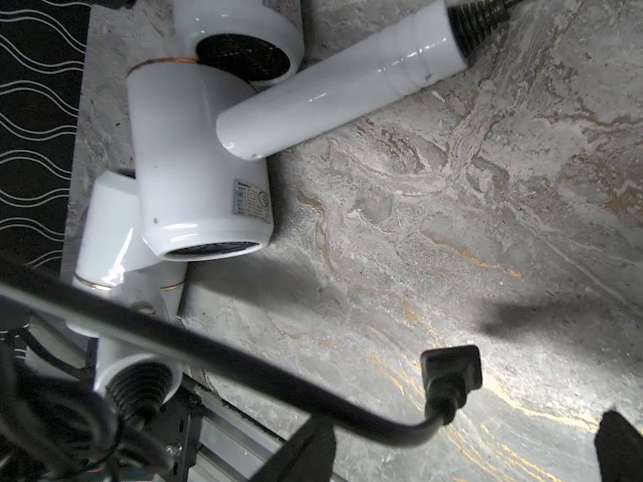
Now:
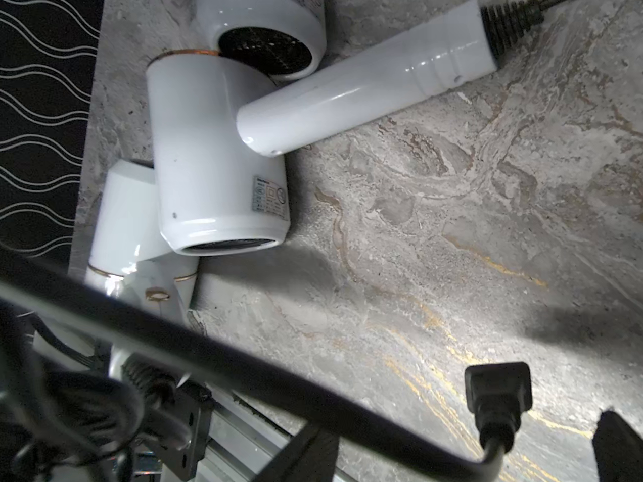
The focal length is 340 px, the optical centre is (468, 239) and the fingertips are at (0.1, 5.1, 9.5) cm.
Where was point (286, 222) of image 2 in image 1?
[269, 225]
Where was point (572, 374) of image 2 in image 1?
[548, 362]
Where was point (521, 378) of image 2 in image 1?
[470, 358]
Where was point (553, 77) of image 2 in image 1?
[521, 72]
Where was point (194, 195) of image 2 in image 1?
[175, 200]
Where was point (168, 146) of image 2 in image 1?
[148, 153]
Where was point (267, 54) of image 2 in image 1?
[245, 61]
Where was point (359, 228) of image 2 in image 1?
[341, 228]
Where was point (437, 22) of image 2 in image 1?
[406, 22]
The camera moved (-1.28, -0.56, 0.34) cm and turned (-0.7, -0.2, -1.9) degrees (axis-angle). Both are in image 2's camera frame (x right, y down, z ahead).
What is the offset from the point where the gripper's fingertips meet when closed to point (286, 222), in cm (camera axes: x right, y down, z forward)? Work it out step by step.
In image 1: (269, 225)
Lens distortion: small
Corrected for the turn = (269, 225) rotated by (0.7, 0.2, 1.9) degrees = (271, 214)
Disparity in x = 271 - 286 = -15 px
Pixels from centre = 271 - 468 = -197 px
Depth = (focal length · move right - pixels from centre · move ahead) / disparity = (340 · (-1.28) - (-197) · 0.34) / (-15) = (-435.2 - (-66.98)) / (-15) = -368.22 / (-15) = 24.5 cm
Right of the camera = (x - centre x) · depth / focal length = (286 - 468) · 24.5 / 340 = -13.1 cm
Down from the camera = (y - centre y) · depth / focal length = (222 - 239) · 24.5 / 340 = -1.2 cm
Offset = (right, down, depth) - fingertips = (-13.1, -1.2, 24.5) - (0.1, 5.1, 9.5) = (-13.2, -6.3, 15.0) cm
Is that point where the fingertips would close? no
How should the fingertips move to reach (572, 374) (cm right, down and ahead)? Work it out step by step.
In image 1: (548, 362)
Lens distortion: small
Corrected for the turn = (548, 362) rotated by (0.7, 0.2, 1.9) degrees = (545, 360)
Disparity in x = 545 - 572 = -27 px
Pixels from centre = 545 - 468 = 77 px
Depth = (focal length · move right - pixels from centre · move ahead) / disparity = (340 · (-1.28) - 77 · 0.34) / (-27) = (-435.2 - 26.18) / (-27) = -461.38 / (-27) = 17.1 cm
Right of the camera ≈ 5.2 cm
Down from the camera ≈ 6.3 cm
Offset = (right, down, depth) - fingertips = (5.2, 6.3, 17.1) - (0.1, 5.1, 9.5) = (5.1, 1.2, 7.6) cm
Is that point where the fingertips would close? no
